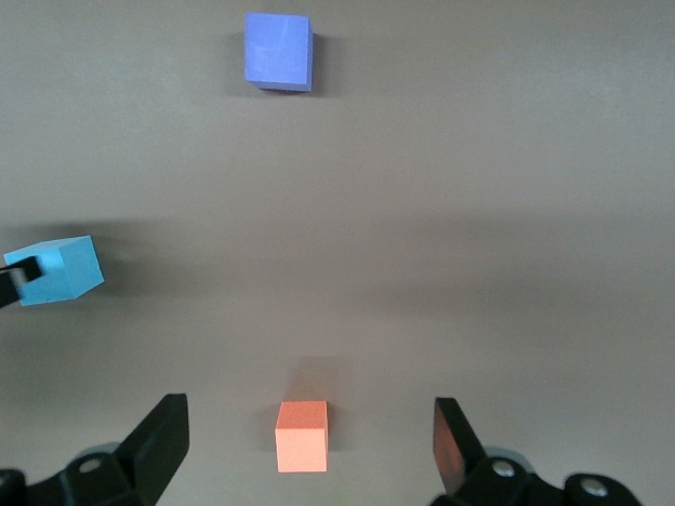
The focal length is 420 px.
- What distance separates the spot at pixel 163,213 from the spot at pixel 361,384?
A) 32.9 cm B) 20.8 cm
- A
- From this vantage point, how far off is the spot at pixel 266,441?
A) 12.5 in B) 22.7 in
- B
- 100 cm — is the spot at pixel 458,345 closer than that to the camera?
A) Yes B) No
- A
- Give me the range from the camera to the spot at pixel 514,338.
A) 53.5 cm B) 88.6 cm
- A
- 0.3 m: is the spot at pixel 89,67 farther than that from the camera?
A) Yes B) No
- A
